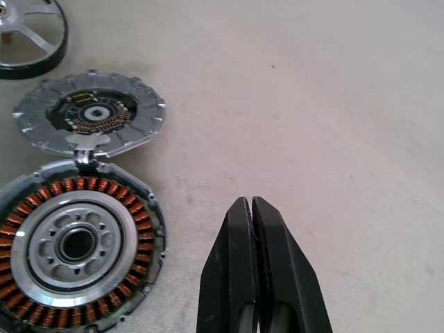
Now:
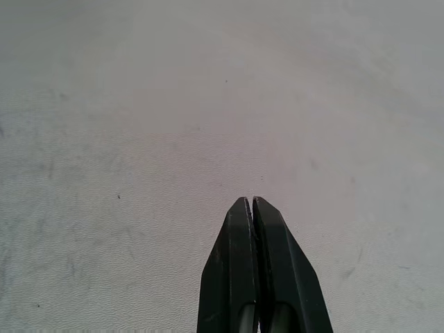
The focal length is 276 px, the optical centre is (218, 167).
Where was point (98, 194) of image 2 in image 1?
hidden
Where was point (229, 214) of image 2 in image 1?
on the gripper
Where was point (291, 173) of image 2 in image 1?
[424, 276]
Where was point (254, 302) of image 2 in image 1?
on the gripper
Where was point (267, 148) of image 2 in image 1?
[398, 245]
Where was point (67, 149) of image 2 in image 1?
hidden
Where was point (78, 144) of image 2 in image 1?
hidden
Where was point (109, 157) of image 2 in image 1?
hidden
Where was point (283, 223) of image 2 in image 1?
on the gripper
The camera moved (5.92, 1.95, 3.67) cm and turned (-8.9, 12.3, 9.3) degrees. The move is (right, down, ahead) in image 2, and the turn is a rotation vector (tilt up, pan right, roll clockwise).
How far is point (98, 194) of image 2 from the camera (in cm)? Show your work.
Same point in image 1: hidden, so can't triangulate
Estimated depth ≈ 15.3 cm
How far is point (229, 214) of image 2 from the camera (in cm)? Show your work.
Same point in image 1: it moves with the camera, so can't triangulate
Estimated depth ≈ 8.8 cm
